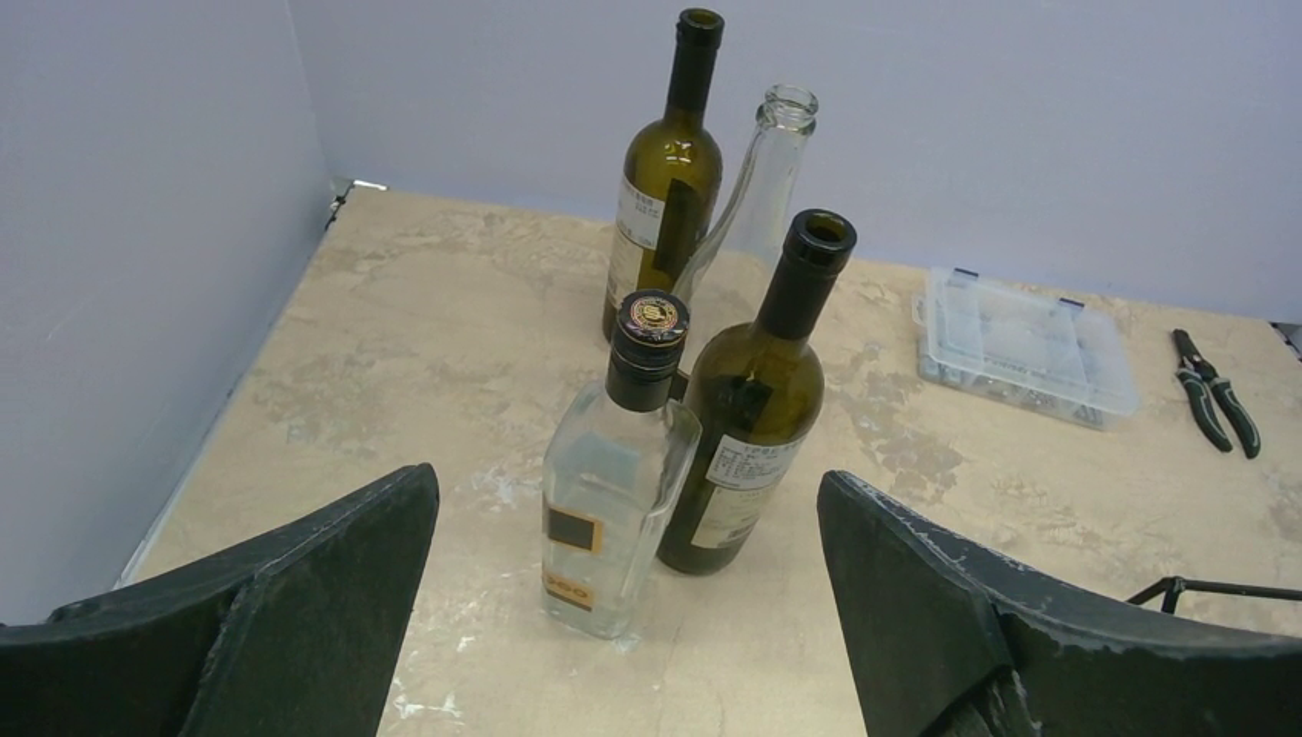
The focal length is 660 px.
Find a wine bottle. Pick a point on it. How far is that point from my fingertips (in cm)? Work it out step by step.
Where the fingertips would meet: pixel (626, 481), depth ≈ 14.8 cm
Wine bottle: pixel (757, 372), depth ≈ 34.1 cm
Forward = object depth - fingertip depth = 34.1 - 14.8 = 19.3 cm
Right of the fingertips ≈ 5.8 cm
Down from the fingertips ≈ -2.4 cm
Distance = sqrt(forward^2 + right^2 + down^2) = sqrt(19.3^2 + 5.8^2 + (-2.4)^2) = 20.3 cm
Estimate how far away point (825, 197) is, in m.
0.721
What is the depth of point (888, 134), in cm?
66.5
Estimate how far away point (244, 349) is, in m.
0.582
